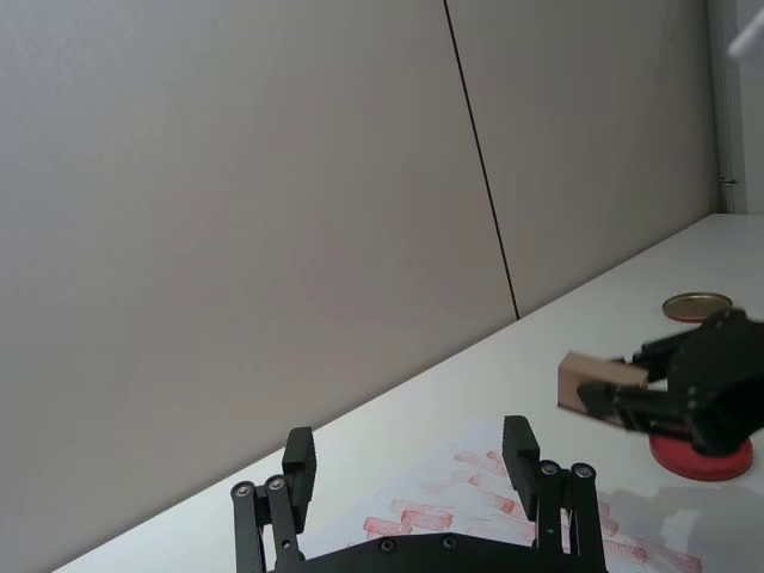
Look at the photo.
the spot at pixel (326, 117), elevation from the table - 28.6 cm
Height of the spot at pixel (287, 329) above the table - 9.1 cm
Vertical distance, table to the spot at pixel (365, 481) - 0.0 cm
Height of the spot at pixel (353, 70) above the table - 32.7 cm
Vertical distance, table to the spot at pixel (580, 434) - 0.0 cm
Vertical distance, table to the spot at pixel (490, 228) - 11.7 cm
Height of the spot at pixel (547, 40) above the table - 32.5 cm
